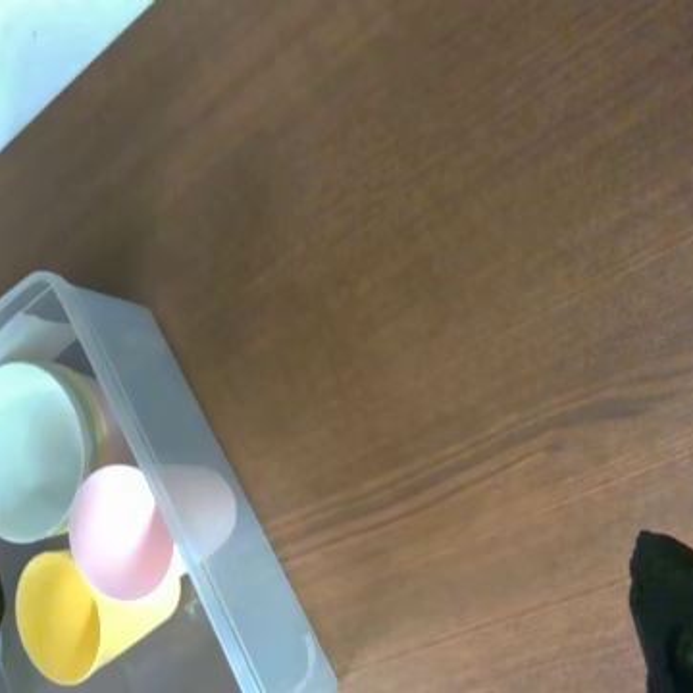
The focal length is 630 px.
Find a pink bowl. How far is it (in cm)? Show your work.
Pixel: (120, 532)
Endpoints: (90, 475), (143, 595)
Span in the image = √((143 - 90)² + (595 - 475)²) = 131 px
Physical span ≈ 7.3 cm
Depth = focal length × physical span / span in the image = 630 × 7.3 / 131 = 35.1 cm
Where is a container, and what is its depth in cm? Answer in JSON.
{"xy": [235, 645], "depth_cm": 31.5}
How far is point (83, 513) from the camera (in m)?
0.358
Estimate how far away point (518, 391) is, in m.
0.349
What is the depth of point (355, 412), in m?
0.391
